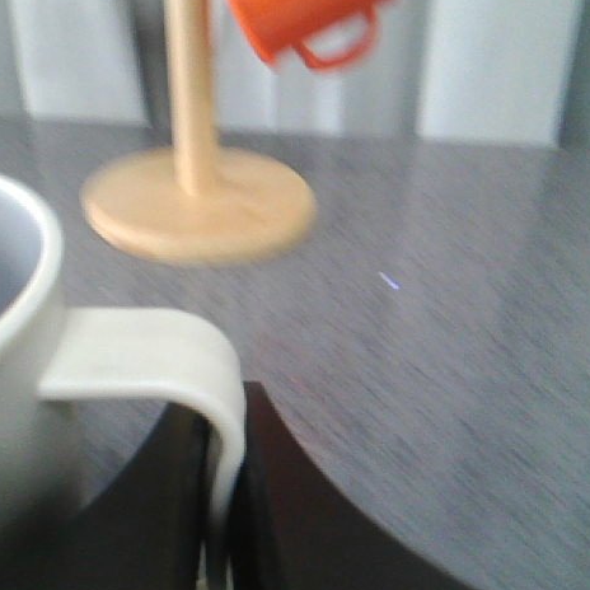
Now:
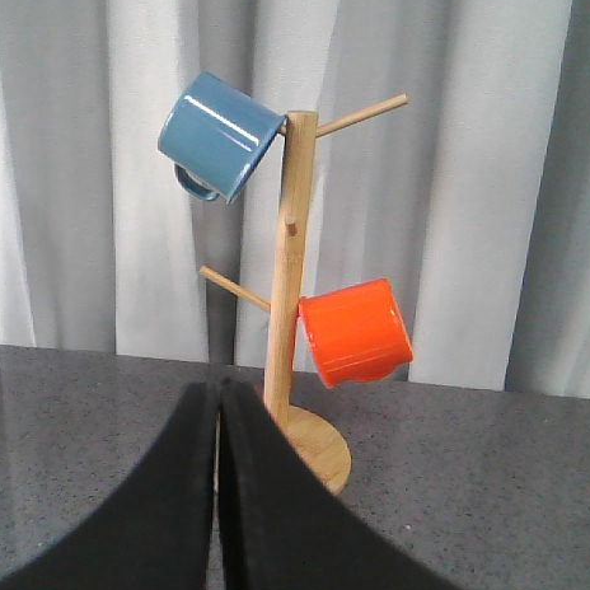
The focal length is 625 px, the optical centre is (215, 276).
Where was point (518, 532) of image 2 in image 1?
[565, 287]
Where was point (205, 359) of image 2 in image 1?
[140, 118]
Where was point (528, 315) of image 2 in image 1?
out of view
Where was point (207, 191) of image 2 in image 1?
out of view
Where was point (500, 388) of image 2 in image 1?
[551, 139]
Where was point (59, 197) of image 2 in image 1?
out of view
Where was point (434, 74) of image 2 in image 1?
out of view
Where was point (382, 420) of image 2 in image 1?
[371, 172]
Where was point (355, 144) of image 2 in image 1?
out of view
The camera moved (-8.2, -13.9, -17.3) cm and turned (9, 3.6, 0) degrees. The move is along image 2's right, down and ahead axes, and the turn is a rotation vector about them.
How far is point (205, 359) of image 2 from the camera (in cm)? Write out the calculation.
Match in image 1: (140, 118)
Lens distortion: small
With the camera's turn undone = (140, 118) rotated by (-9, -3.6, 0) degrees = (102, 218)
Parallax in y = 218 − 359 = -141 px
Pixels from centre = 218 − 276 = -58 px
Depth = (focal length × move down − pixels from centre × move ahead) / parallax = (625 × (-13.9) − (-58) × (-17.3)) / (-141) = (-8687.5 − 1003.4) / (-141) = -9690.9 / (-141) = 68.7 cm
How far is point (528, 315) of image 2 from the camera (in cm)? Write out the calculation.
Match in image 1: out of view, so can't triangulate
Depth ≈ 63.6 cm
